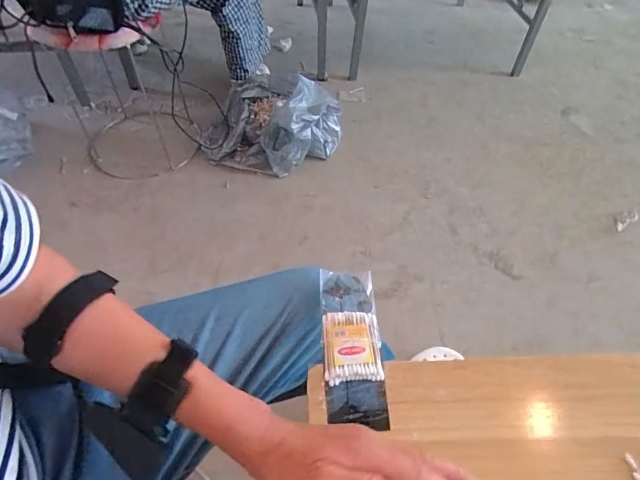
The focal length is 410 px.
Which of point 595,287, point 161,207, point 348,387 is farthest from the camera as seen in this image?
point 161,207

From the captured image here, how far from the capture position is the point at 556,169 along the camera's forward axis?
137.7cm

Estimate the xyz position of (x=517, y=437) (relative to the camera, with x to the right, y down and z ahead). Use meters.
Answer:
(0.189, 0.189, 0.390)

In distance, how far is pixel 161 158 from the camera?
53.66 inches

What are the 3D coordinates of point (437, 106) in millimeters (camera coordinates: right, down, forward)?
(452, -513, 1556)

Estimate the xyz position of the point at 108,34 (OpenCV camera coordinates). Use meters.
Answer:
(-0.488, -0.474, 0.956)

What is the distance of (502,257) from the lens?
114.0 cm

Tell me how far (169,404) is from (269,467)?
8.8 centimetres

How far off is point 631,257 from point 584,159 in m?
0.429

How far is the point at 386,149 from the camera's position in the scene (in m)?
1.404

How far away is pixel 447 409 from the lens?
1.326 feet

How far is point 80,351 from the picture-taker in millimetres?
308

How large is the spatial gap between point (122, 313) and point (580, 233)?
1.263 meters

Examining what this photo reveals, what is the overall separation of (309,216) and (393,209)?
261 millimetres

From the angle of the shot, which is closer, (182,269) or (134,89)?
(182,269)

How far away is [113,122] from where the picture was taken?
1.451 m

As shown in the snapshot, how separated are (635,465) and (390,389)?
0.232 metres

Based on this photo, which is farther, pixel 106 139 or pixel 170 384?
pixel 106 139

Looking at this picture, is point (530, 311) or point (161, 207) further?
point (161, 207)

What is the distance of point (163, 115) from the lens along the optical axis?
1.503 m

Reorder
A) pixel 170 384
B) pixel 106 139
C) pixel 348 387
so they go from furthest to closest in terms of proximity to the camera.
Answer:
1. pixel 106 139
2. pixel 348 387
3. pixel 170 384

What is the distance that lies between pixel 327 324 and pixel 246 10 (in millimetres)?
1211

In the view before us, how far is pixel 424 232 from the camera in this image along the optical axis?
1.206m
